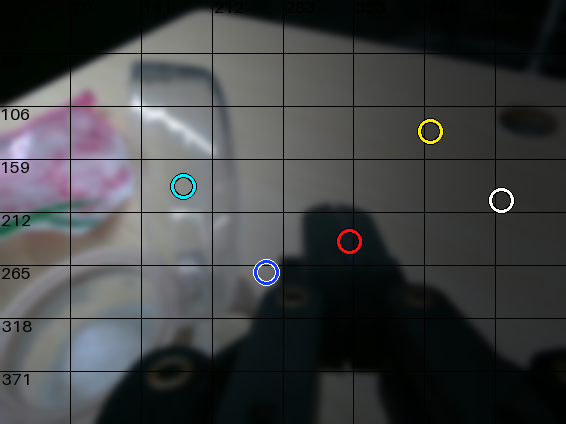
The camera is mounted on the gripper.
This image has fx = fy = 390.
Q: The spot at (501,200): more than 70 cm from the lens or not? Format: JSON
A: {"answer": false}
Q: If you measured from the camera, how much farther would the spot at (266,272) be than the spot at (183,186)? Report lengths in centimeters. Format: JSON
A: {"answer_cm": 17.2}
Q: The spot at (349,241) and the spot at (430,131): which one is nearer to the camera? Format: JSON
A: {"answer": "spot at (349,241)"}
